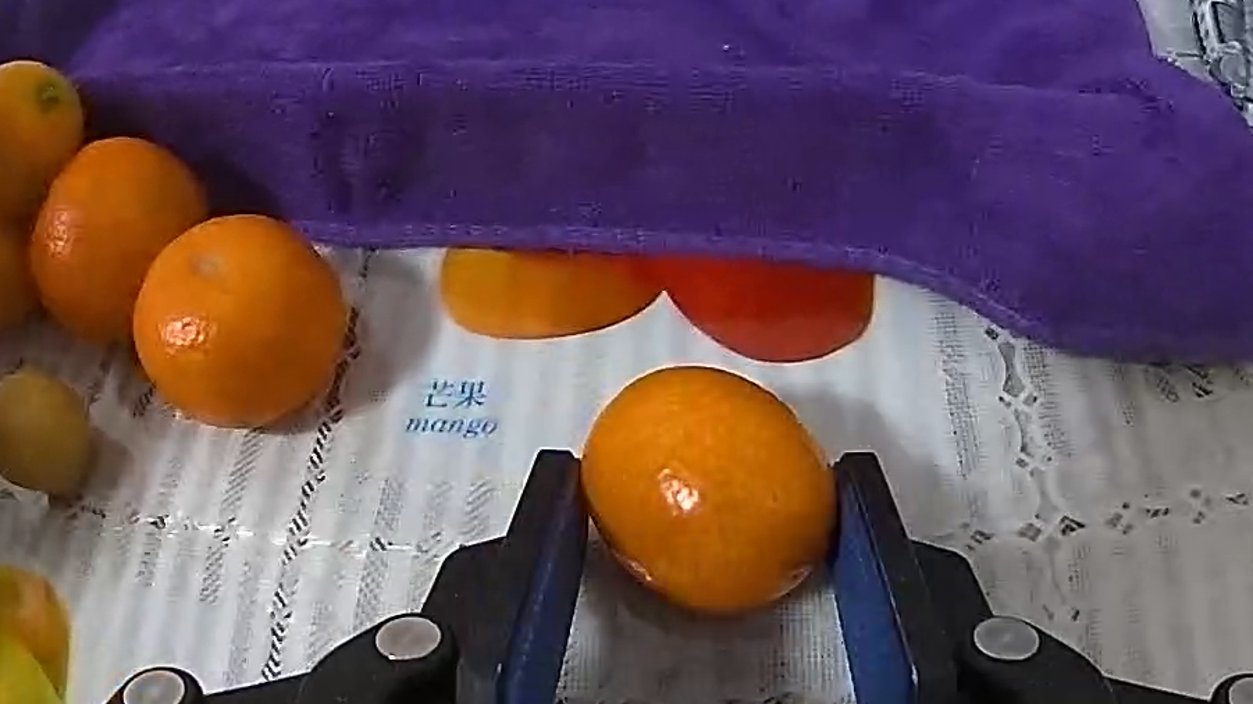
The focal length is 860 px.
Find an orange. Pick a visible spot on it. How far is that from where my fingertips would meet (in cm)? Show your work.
Where the fingertips would meet: at (713, 493), depth ~ 12.9 cm
Orange: at (708, 489), depth ~ 10.2 cm
Forward = object depth - fingertip depth = 10.2 - 12.9 = -2.7 cm
Right of the fingertips ~ -0.1 cm
Down from the fingertips ~ -0.8 cm
Total distance = sqrt(forward**2 + right**2 + down**2) = sqrt((-2.7)**2 + (-0.1)**2 + (-0.8)**2) = 2.8 cm
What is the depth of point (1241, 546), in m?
0.115
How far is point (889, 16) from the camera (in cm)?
19.7
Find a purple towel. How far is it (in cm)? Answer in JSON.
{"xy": [523, 29], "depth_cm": 20.5}
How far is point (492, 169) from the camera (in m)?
0.153
